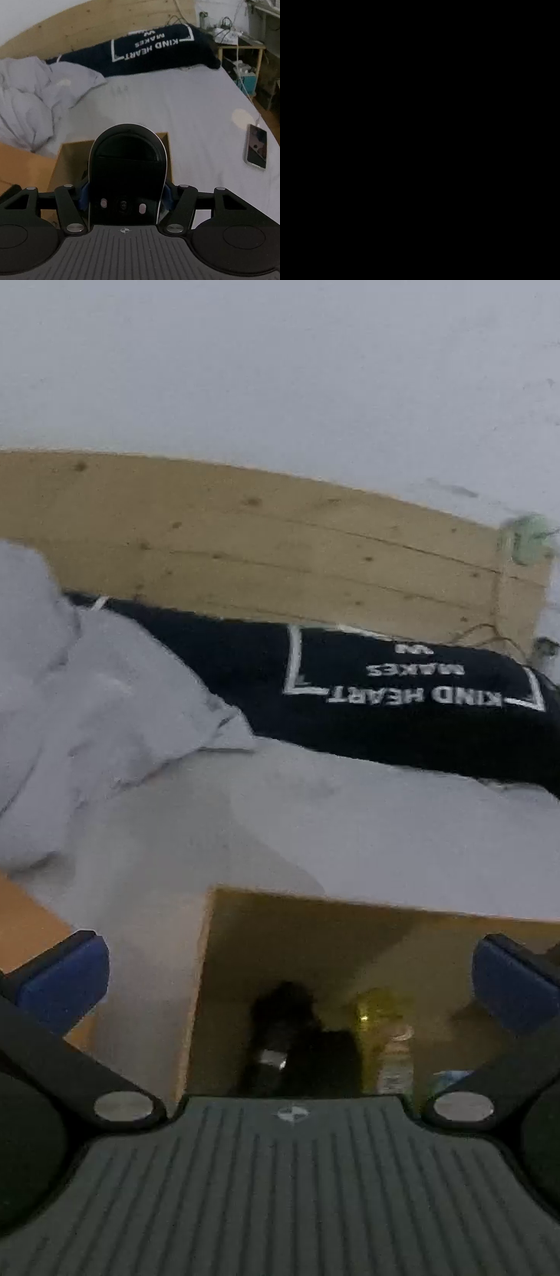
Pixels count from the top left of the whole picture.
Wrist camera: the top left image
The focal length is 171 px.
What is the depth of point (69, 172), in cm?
46.7
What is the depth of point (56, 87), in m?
0.74
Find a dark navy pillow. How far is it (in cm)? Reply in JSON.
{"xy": [150, 47], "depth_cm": 72.8}
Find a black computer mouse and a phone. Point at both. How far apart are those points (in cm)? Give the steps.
Black computer mouse: at (127, 167), depth ≈ 10.6 cm
Phone: at (256, 150), depth ≈ 39.3 cm
Difference across the image ≈ 38.8 cm
Depth difference = 39.3 − 10.6 = 28.7 cm
Distance = √(difference across the image² + depth difference²) = √(38.8² + 28.7²) = 48.3 cm
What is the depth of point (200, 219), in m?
0.34
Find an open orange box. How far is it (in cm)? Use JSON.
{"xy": [69, 158], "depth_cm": 47.0}
